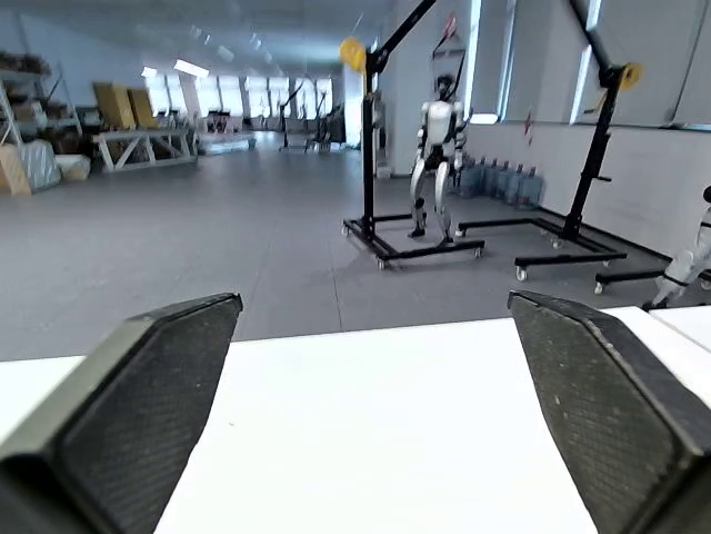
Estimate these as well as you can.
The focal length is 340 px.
Checking: how far is the spot at (356, 384) from my camera right now? -> approximately 0.355 m
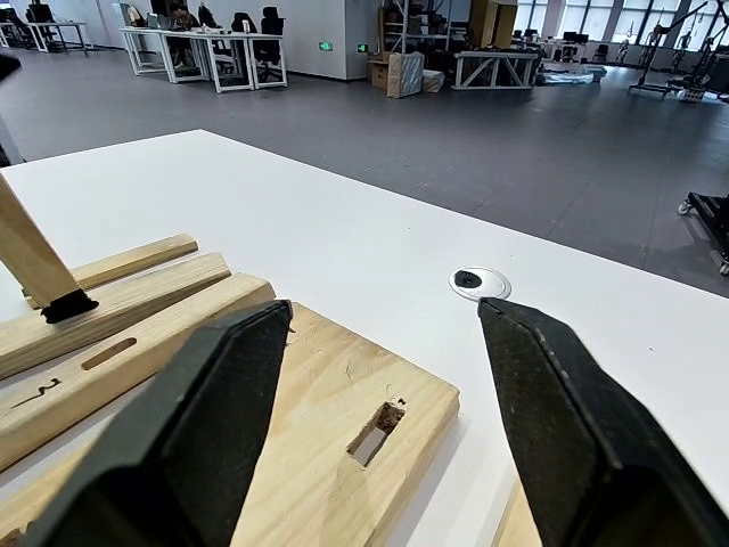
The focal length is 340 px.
Checking: how far is the spot at (695, 293) from my camera right now? -> approximately 0.321 m
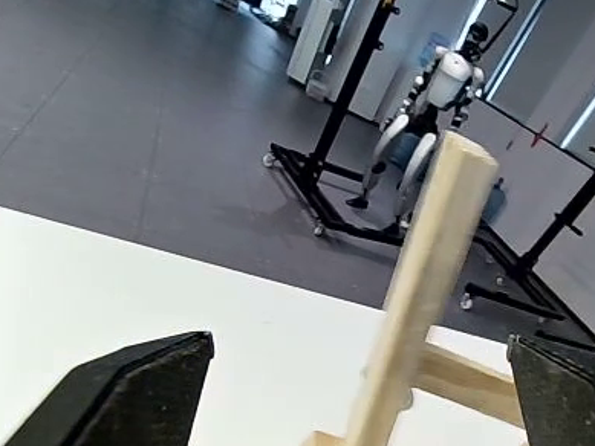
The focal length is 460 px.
Checking: how far is the spot at (542, 368) from my camera right now? -> approximately 0.077 m
